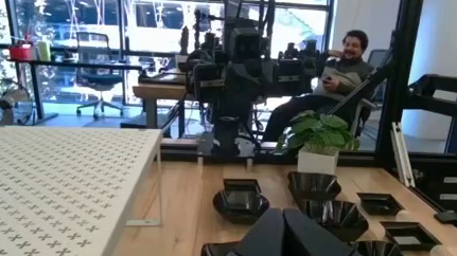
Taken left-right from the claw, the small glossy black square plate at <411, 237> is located twenty-two centimetres to the right.
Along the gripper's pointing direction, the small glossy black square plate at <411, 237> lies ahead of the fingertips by thirty-three centimetres.
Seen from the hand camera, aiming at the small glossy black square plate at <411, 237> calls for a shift down.
